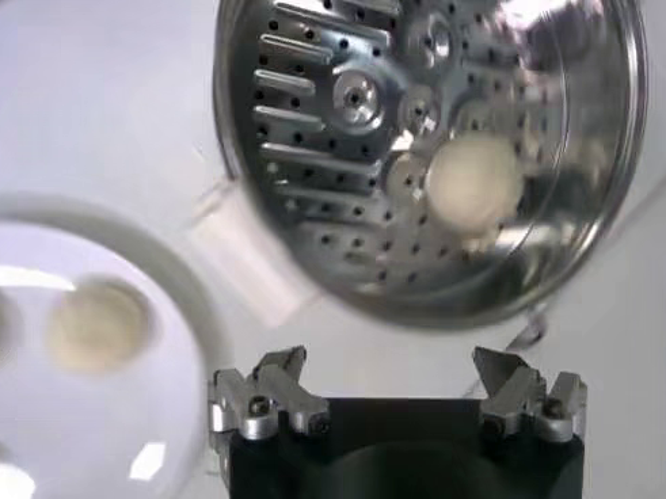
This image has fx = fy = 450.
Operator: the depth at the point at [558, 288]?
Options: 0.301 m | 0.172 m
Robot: 0.301 m
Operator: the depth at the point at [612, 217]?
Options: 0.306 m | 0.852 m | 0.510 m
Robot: 0.306 m
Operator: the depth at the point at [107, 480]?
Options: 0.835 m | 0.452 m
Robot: 0.452 m
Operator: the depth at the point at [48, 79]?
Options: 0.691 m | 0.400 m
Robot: 0.400 m
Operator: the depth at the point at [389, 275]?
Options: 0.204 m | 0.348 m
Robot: 0.348 m
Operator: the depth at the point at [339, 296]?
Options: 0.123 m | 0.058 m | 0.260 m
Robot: 0.260 m
